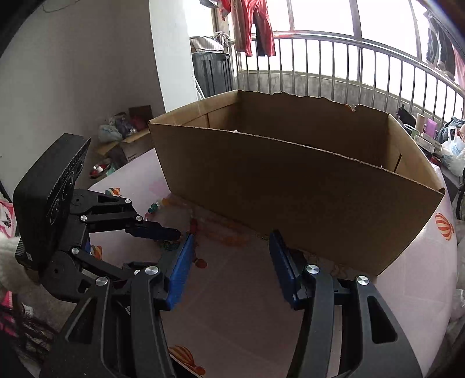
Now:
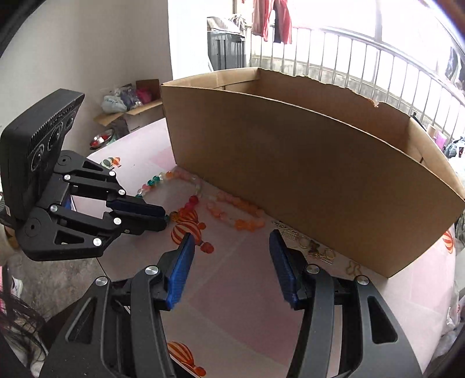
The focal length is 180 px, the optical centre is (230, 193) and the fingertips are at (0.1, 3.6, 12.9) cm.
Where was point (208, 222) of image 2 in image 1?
[200, 241]
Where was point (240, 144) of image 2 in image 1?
[224, 172]
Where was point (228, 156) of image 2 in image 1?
[213, 182]
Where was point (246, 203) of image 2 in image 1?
[233, 222]
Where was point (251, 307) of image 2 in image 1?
[246, 313]
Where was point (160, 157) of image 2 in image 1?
[156, 185]
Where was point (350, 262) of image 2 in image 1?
[335, 265]
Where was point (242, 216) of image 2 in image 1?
[230, 234]
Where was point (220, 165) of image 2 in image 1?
[207, 190]
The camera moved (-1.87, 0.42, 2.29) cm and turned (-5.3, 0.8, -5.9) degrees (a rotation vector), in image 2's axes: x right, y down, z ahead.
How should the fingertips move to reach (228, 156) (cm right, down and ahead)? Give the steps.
Same point in image 1: (213, 182)
Lens distortion: small
With the camera's turn undone = (213, 182) rotated by (5.3, -0.8, 5.9) degrees = (212, 163)
Shift in x = 212 - 228 = -16 px
Pixels from centre = 212 - 230 = -18 px
Depth = (focal length * move right - pixels from centre * move ahead) / shift = (180 * (-1.87) - (-18) * 2.29) / (-16) = (-336.6 - (-41.22)) / (-16) = -295.38 / (-16) = 18.5 cm
Right of the camera = (x - centre x) * depth / focal length = (228 - 230) * 18.5 / 180 = -0.2 cm
Down from the camera = (y - centre y) * depth / focal length = (156 - 193) * 18.5 / 180 = -3.8 cm
Offset = (right, down, depth) - fingertips = (-0.2, -3.8, 18.5) - (0.1, 3.6, 12.9) = (-0.3, -7.4, 5.6) cm
Between the fingers? no
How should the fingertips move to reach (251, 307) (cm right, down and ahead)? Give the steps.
Same point in image 1: (246, 313)
Lens distortion: too large to triangulate
Depth by eye ~ 13.2 cm
Right of the camera ~ 1.8 cm
Down from the camera ~ 9.7 cm
Offset = (right, down, depth) - fingertips = (1.8, 9.7, 13.2) - (0.1, 3.6, 12.9) = (1.7, 6.1, 0.3) cm
Between the fingers? no
